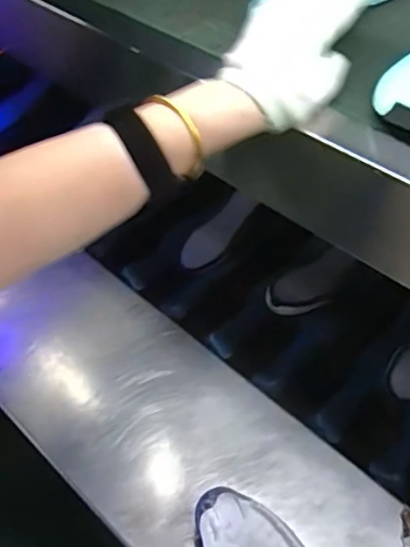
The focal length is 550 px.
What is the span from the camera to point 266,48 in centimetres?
40.2

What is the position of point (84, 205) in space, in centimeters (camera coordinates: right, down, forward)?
(-8.0, -4.5, 36.5)

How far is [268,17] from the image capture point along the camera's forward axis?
16.47 inches

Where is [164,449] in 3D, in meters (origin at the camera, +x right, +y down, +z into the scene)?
(-0.047, 0.207, 0.680)

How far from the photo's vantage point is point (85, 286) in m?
0.827

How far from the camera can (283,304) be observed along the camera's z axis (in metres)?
0.775

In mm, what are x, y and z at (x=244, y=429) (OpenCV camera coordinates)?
(48, 189, 688)

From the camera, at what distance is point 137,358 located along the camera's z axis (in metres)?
0.758

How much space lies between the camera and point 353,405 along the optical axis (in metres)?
0.761

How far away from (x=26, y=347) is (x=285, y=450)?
0.370 metres

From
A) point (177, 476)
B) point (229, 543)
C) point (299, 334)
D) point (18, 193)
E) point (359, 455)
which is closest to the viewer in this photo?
point (18, 193)

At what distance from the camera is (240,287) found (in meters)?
0.858

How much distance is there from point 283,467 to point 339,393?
15.7 cm

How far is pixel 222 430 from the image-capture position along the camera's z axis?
0.689 meters

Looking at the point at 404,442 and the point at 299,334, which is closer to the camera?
the point at 404,442

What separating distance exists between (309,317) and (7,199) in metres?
0.552

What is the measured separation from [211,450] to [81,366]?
0.687 ft

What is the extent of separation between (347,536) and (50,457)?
349 mm

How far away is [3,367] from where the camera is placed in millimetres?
754

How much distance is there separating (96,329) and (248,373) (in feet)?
0.732

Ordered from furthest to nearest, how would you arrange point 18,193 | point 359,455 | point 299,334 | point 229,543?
point 299,334 > point 359,455 > point 229,543 > point 18,193

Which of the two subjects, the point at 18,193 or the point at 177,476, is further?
the point at 177,476
